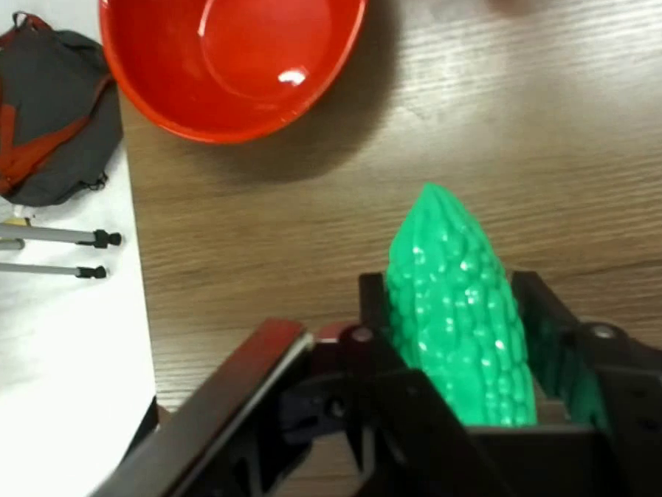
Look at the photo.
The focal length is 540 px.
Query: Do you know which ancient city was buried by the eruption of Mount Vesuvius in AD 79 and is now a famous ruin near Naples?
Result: Pompeii
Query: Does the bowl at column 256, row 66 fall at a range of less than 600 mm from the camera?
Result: Yes.
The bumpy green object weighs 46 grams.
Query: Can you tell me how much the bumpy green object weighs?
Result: The bumpy green object weighs 46 grams.
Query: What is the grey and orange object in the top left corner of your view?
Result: A backpack
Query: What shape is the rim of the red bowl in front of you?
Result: Round
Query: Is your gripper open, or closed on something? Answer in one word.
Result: Closed
